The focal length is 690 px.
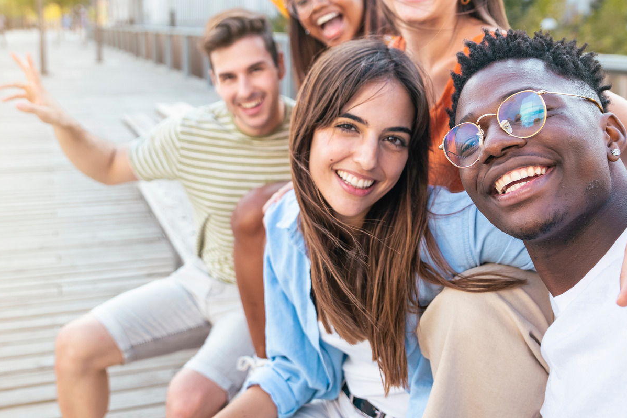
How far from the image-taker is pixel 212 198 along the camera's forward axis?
2.87m

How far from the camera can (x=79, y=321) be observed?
8.83ft

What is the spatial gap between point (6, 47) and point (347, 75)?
36.2m

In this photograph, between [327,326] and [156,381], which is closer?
[327,326]

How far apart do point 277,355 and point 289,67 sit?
6.75 m

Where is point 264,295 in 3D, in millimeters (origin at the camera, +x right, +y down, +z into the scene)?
(-168, 298, 2458)

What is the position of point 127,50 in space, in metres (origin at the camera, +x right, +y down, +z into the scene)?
(-8.39, -7.22, 32.34)

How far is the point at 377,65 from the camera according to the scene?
184cm

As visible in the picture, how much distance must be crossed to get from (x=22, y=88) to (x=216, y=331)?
4.34 feet

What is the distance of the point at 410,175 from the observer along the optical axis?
1898 mm

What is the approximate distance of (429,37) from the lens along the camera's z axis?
8.16ft

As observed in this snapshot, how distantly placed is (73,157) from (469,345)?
2088 mm

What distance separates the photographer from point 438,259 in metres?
1.77

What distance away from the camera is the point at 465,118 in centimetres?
140

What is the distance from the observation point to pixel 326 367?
2068 mm

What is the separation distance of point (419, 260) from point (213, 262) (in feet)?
4.17

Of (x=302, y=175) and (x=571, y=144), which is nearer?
(x=571, y=144)

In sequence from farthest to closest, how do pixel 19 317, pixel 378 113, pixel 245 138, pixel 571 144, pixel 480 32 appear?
1. pixel 19 317
2. pixel 245 138
3. pixel 480 32
4. pixel 378 113
5. pixel 571 144

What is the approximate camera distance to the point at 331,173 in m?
1.90

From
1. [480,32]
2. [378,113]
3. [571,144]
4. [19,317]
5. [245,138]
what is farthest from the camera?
[19,317]

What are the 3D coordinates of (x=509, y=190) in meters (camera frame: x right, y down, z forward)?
(0.37, -0.03, 1.29)

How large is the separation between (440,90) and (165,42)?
19.9m

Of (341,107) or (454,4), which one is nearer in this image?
(341,107)
